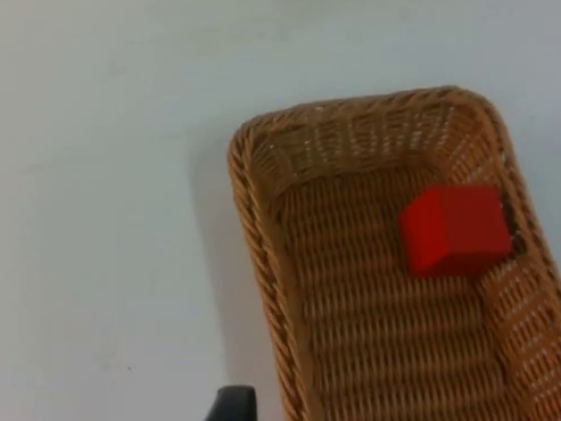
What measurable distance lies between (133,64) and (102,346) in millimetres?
230

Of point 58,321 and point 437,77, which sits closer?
point 58,321

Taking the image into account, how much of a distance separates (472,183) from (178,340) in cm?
23.9

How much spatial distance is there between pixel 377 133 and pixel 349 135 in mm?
23

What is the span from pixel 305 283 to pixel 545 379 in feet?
0.542

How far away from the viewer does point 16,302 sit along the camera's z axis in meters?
0.453

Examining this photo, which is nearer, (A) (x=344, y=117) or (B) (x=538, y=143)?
(A) (x=344, y=117)

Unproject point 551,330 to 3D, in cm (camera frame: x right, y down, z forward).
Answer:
(17.1, 7.6, 44.7)

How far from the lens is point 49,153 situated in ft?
1.662

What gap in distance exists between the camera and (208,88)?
1.825ft

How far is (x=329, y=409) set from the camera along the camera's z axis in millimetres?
445

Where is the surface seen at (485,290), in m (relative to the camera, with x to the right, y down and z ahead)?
(0.145, 0.057, 0.500)

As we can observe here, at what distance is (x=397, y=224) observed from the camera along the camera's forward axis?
513 millimetres

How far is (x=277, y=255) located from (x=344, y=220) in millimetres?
63

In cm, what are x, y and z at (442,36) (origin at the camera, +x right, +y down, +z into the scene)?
(14.0, -15.0, 62.2)

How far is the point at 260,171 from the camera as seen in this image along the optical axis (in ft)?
1.578

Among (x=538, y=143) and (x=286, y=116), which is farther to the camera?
(x=538, y=143)

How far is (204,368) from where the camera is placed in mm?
453

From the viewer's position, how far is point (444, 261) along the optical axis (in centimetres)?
46.3

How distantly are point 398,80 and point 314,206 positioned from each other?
0.151m

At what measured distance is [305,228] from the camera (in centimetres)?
50.2
